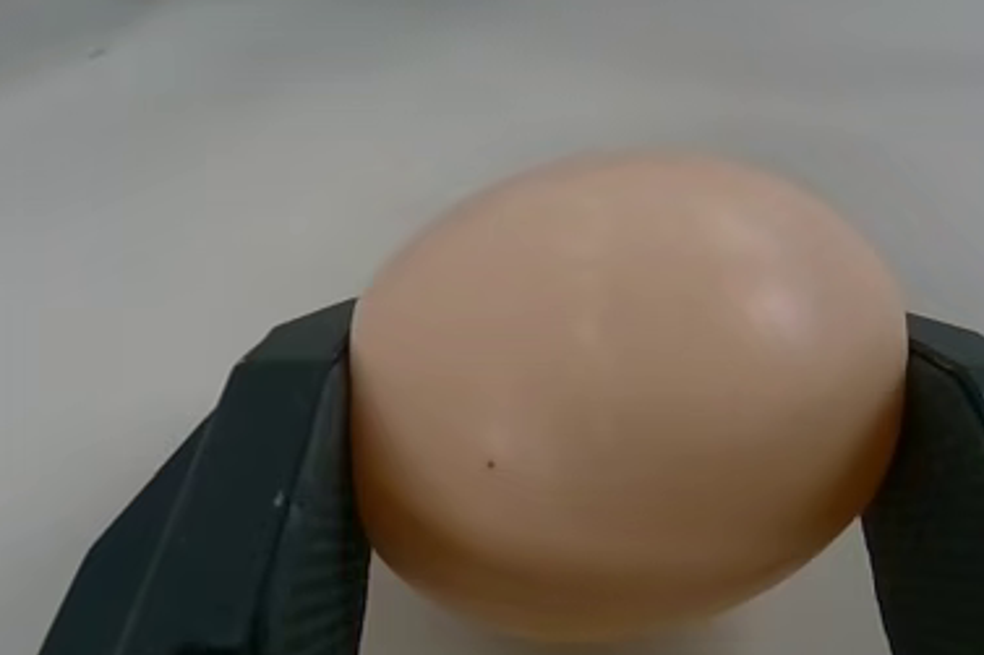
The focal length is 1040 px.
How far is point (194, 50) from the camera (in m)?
0.166
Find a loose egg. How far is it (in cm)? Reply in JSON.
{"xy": [627, 387], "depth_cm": 7.4}
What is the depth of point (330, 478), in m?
0.076
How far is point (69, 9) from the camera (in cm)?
17.1
